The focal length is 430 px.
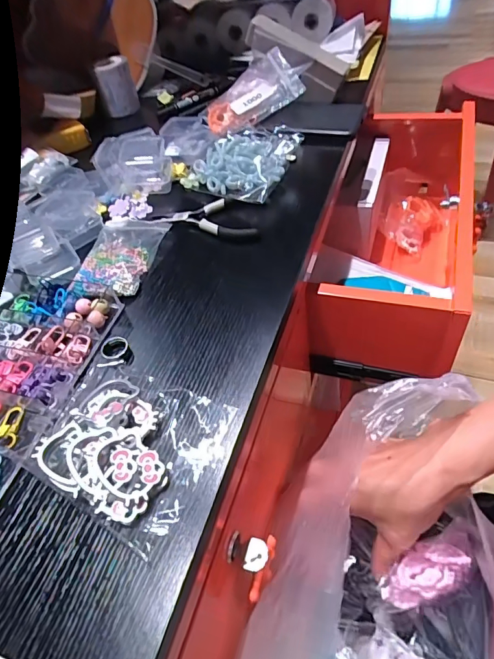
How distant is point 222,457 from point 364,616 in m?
0.244

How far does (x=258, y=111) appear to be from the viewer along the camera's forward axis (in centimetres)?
50.2

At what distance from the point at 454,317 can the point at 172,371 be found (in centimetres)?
24.2

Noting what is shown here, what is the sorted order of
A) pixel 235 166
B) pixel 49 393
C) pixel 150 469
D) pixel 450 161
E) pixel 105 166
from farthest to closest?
pixel 450 161 > pixel 105 166 > pixel 235 166 > pixel 49 393 > pixel 150 469

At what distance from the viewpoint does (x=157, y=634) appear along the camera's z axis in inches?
8.28

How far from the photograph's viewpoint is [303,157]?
51.9 centimetres

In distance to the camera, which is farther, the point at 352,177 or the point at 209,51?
the point at 209,51

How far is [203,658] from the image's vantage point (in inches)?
11.52

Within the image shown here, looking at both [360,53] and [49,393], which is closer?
[49,393]

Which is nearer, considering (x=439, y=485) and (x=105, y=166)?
(x=439, y=485)

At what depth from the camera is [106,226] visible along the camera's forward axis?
1.385 feet

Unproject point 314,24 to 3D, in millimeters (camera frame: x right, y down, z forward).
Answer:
(93, -424, 602)

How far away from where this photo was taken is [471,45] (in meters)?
2.030

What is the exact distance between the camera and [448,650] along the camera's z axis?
0.365 metres

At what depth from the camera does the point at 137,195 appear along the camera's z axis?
1.522 ft

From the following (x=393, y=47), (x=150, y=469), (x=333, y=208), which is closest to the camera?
(x=150, y=469)

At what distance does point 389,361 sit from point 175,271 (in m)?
0.236

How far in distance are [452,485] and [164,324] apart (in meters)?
0.250

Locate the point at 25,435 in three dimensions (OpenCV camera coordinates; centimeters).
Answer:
(-14.3, 6.9, 28.1)

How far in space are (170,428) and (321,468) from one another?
183 mm

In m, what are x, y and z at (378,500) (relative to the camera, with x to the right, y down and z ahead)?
(0.103, 0.134, 0.340)

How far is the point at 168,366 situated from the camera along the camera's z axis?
1.028 ft

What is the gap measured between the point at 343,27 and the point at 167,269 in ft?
1.497
